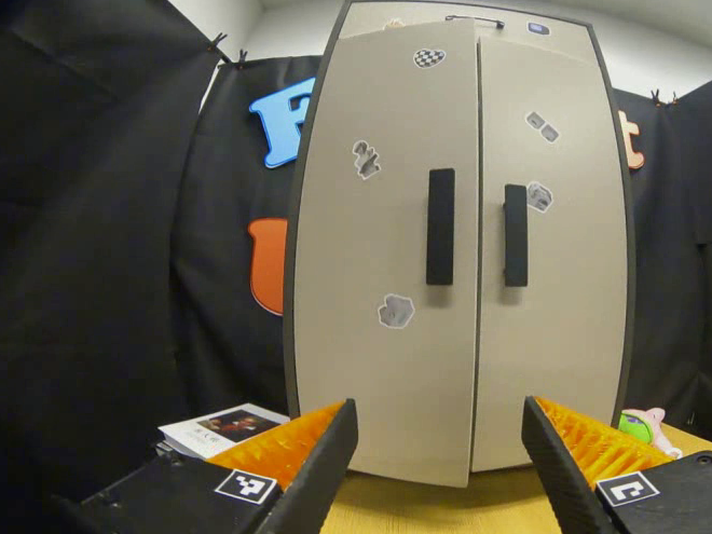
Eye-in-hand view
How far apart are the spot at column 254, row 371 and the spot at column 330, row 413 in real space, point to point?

91.9 cm

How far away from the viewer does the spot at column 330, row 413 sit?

13.3 cm

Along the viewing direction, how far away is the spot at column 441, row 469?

39.5 cm

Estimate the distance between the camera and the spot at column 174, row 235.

95.3 cm

